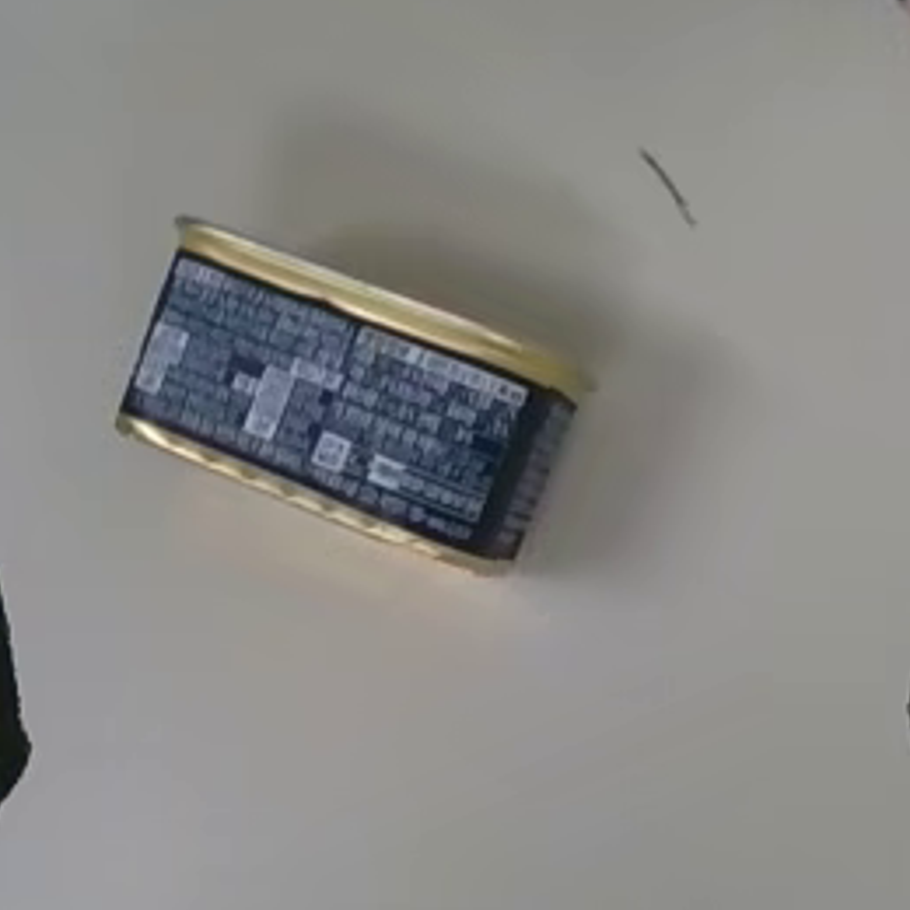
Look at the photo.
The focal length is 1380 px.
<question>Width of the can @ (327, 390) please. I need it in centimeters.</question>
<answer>The can @ (327, 390): about 4.9 centimeters.</answer>
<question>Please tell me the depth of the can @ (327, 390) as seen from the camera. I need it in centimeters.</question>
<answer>Estimated at 29.5 centimeters.</answer>
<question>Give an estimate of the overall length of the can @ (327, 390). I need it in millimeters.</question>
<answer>close to 94 millimeters</answer>
